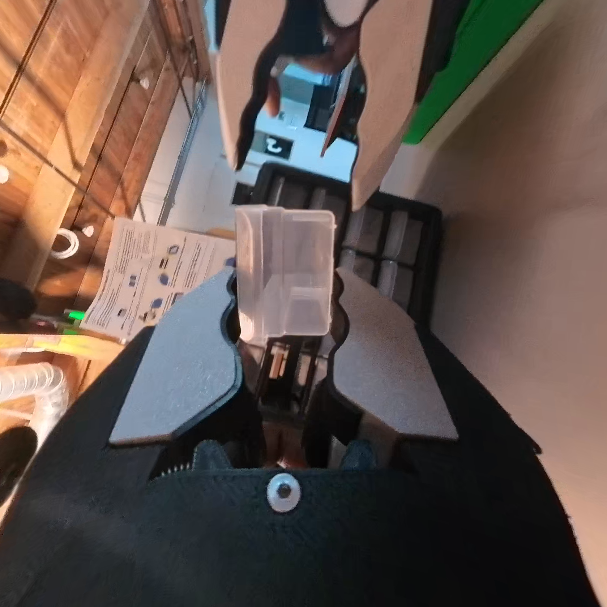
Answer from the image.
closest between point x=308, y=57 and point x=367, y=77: point x=367, y=77
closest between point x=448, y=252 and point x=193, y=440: point x=193, y=440
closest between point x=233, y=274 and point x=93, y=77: point x=233, y=274
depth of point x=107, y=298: 68 cm
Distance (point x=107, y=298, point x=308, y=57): 72 cm
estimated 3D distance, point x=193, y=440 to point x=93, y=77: 444 cm
